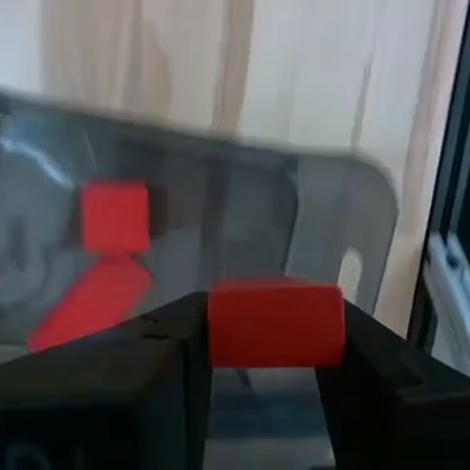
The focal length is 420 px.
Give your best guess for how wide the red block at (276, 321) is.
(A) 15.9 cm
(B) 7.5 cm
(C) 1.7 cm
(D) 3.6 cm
C
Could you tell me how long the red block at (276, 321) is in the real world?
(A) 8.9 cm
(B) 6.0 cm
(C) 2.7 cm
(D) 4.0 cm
C
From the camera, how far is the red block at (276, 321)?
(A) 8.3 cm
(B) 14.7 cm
A
